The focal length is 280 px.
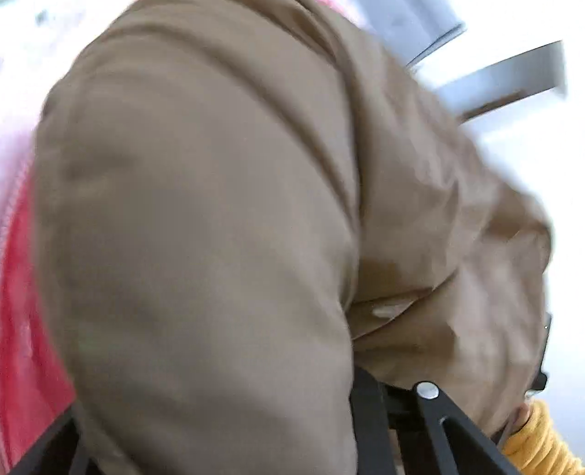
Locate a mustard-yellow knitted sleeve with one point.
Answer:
(555, 459)

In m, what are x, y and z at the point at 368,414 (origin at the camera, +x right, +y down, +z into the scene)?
(0.020, 0.044, 0.060)

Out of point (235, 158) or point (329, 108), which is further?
point (329, 108)

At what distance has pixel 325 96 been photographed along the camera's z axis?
7.7 centimetres

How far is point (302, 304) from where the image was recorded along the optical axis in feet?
0.187

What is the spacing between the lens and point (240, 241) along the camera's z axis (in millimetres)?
50

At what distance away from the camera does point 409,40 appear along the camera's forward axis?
1.298 meters

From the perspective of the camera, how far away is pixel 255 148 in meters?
0.056

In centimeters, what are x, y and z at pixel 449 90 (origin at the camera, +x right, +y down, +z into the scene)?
(193.6, -177.5, 272.3)

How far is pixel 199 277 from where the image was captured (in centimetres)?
4.5

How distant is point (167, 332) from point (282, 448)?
30 mm

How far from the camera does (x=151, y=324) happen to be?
4.1 centimetres

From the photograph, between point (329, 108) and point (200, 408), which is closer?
point (200, 408)

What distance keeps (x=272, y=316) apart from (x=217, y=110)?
0.139ft

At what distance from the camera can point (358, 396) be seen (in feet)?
0.216

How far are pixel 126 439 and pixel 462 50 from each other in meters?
2.359
